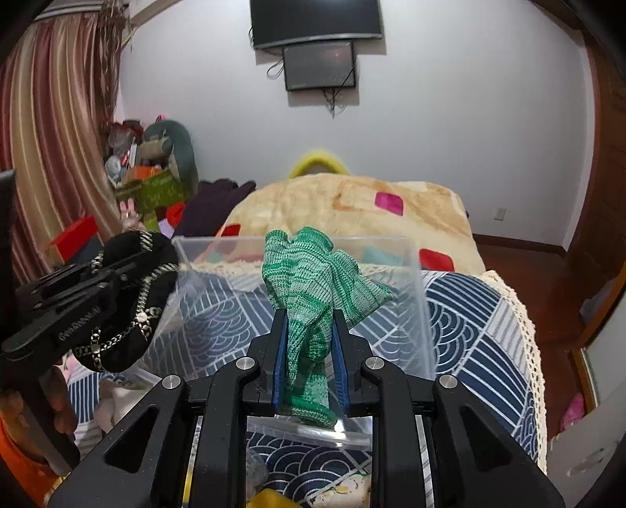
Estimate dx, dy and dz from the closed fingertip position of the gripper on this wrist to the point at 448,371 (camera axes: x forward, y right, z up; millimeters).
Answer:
(18, 107, -48)

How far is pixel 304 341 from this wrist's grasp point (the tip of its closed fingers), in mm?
27

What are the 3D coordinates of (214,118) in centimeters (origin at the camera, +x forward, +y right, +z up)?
(132.8, -61.3, 94.4)

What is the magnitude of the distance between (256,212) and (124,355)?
0.571 metres

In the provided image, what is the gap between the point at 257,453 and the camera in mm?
129

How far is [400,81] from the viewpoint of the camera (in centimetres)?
99.2

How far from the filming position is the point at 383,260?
0.208m

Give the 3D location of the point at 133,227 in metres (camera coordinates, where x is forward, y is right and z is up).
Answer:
(0.853, -0.753, 0.142)

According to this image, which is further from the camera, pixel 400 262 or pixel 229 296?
pixel 229 296

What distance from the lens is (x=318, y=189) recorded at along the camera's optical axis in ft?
2.270

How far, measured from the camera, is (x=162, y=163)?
1.383 m

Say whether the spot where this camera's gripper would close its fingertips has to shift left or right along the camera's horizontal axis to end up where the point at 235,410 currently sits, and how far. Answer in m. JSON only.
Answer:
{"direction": "left", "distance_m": 0.020}

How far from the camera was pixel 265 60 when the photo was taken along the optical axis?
1.059 metres

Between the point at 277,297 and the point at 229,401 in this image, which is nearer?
the point at 229,401

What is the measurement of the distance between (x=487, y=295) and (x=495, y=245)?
172.2 cm

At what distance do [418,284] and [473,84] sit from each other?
152.6cm

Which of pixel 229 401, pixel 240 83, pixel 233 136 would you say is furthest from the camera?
pixel 233 136

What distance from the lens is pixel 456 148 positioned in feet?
3.702

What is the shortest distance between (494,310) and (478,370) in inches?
2.88

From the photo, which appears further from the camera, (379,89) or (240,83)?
(240,83)

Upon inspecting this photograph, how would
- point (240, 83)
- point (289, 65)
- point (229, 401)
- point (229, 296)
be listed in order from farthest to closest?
point (240, 83)
point (289, 65)
point (229, 296)
point (229, 401)

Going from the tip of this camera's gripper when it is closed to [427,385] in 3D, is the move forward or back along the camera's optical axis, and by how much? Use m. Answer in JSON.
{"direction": "back", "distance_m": 0.063}

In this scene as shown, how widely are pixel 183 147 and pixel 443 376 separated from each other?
176.7 cm

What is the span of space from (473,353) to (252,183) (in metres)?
0.853

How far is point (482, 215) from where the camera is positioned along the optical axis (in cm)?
131.5

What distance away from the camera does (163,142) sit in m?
1.287

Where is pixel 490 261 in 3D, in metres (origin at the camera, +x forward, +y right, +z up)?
(1.279, 1.239, -0.013)
